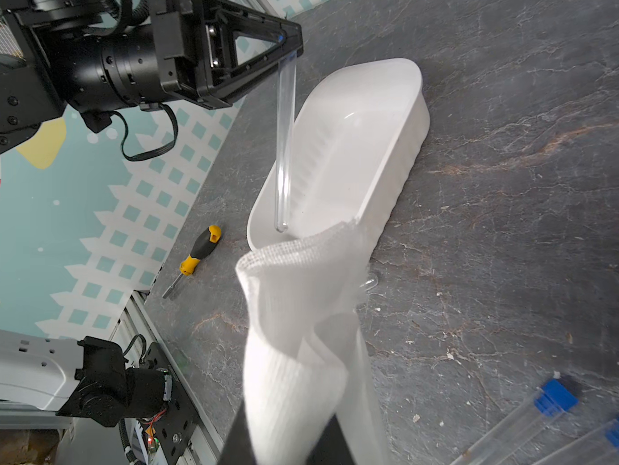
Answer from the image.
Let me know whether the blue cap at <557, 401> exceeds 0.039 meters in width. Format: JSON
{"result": false}
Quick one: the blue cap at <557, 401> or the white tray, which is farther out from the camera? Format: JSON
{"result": "white tray"}
